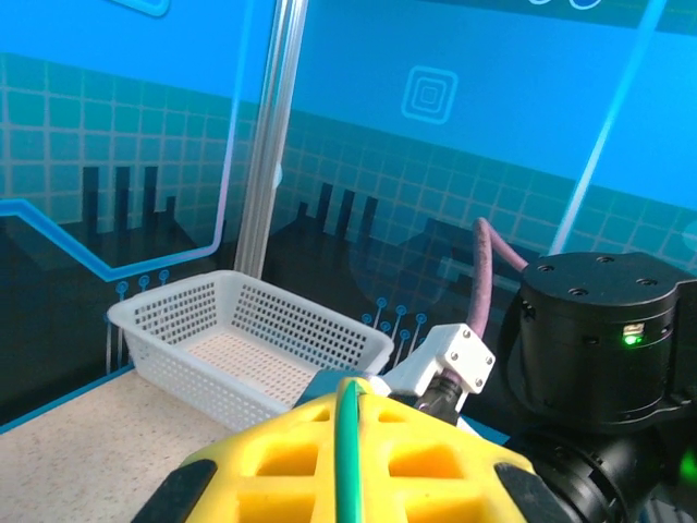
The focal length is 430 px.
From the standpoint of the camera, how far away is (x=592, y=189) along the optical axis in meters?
0.574

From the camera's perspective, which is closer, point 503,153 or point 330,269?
point 503,153

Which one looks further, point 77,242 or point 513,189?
point 513,189

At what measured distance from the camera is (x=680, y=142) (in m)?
0.525

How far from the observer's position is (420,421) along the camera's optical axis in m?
0.077

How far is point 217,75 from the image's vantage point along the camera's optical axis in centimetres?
61.8

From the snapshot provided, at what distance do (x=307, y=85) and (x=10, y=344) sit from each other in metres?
0.559

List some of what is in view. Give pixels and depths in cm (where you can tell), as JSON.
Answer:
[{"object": "white basket", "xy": [164, 328], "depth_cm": 65.5}, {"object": "green-yellow cable", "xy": [346, 459]}]

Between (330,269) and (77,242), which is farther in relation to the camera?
(330,269)

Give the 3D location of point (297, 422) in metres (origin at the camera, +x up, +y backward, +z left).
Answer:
(-0.029, -0.076, 0.009)

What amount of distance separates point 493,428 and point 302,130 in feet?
1.968

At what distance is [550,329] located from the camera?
0.544ft

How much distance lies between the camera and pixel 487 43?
0.593 meters

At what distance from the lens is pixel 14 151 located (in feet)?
1.379

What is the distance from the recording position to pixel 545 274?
0.601 feet

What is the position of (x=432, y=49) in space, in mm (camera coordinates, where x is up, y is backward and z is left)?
(313, -624, -125)

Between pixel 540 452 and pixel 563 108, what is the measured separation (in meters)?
0.528

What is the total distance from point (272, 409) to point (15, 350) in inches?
12.17
